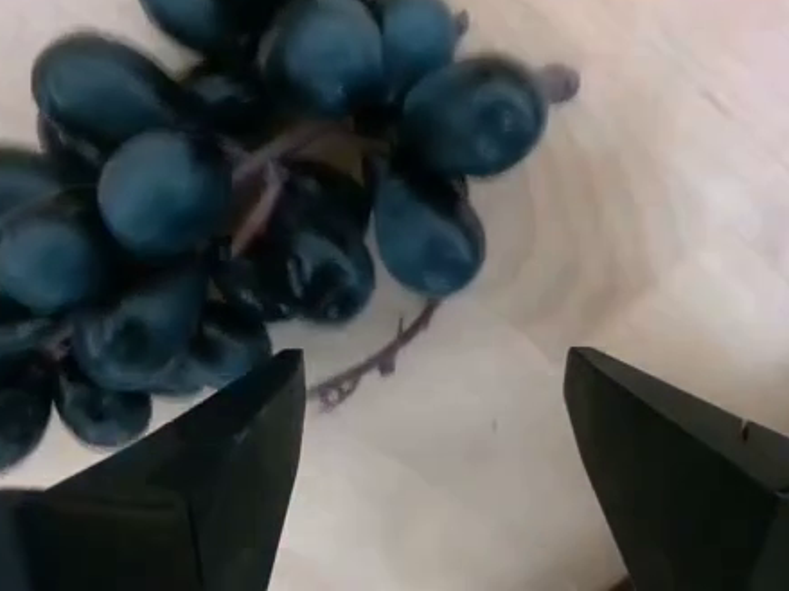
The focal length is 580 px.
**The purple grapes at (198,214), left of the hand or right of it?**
For the purple grapes at (198,214), it's left.

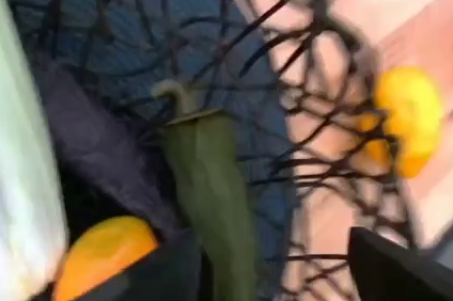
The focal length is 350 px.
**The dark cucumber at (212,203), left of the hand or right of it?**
For the dark cucumber at (212,203), it's left.

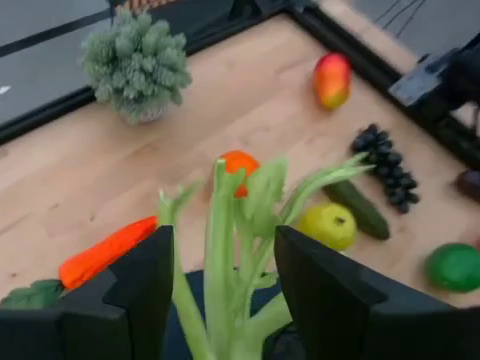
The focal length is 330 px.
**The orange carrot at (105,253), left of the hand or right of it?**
For the orange carrot at (105,253), it's left.

